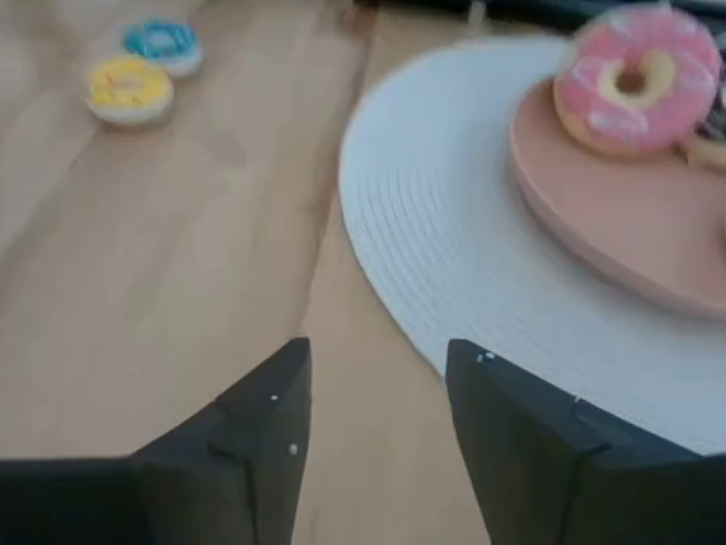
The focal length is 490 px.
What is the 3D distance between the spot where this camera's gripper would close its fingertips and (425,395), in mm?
95

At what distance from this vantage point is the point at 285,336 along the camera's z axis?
0.674 ft

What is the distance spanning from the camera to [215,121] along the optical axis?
0.939 feet

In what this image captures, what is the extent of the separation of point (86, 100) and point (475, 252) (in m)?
0.23

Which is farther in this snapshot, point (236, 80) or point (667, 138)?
point (236, 80)

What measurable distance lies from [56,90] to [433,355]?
26.9 centimetres

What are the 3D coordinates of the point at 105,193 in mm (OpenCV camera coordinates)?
(-130, -40, 241)

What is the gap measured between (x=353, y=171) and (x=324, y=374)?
0.12 metres

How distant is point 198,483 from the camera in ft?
0.13

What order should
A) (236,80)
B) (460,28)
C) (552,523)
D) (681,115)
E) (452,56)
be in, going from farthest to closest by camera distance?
(460,28) → (452,56) → (236,80) → (681,115) → (552,523)

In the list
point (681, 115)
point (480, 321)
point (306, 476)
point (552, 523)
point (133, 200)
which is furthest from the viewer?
point (681, 115)

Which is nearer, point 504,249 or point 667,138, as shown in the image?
point 504,249

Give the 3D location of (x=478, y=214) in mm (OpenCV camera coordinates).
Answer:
(60, -31, 262)

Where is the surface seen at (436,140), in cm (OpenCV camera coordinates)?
(4.3, -7.9, 29.7)

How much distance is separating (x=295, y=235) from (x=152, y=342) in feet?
0.27

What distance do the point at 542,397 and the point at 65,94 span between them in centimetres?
31.7

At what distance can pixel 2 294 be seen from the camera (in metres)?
0.20

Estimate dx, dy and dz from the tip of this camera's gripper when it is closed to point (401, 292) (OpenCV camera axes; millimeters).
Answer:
(12, -10, 115)

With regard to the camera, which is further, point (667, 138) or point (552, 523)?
point (667, 138)

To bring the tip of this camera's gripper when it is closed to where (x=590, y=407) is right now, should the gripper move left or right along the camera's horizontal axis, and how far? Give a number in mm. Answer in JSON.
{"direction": "right", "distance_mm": 29}

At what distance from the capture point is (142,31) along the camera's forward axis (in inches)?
11.87

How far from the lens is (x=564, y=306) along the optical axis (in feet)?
0.76

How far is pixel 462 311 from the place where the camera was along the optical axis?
22.2 centimetres

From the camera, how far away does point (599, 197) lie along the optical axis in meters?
0.27

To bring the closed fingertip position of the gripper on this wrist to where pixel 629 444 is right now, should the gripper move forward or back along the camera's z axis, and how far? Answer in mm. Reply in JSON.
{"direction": "back", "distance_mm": 46}

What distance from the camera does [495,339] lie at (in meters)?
0.22
